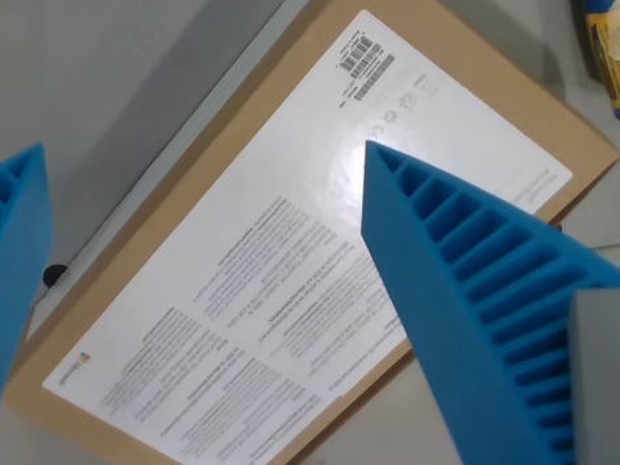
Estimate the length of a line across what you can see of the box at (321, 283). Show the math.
Actual size ≈ 15.4 cm
Edges: (175, 163), (407, 354)
Apparent size = √((407 − 175)² + (354 − 163)²) = 301 px
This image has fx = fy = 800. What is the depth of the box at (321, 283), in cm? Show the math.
Distance from the camera = focal length × actual size / apparent size = 800 × 15.4 / 301 = 40.9 cm
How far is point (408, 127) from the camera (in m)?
0.349
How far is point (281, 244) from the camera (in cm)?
37.5
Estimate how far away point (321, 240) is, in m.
0.374
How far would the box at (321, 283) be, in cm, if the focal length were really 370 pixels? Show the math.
Distance from the camera = focal length × actual size / apparent size = 370 × 15.4 / 301 = 18.9 cm
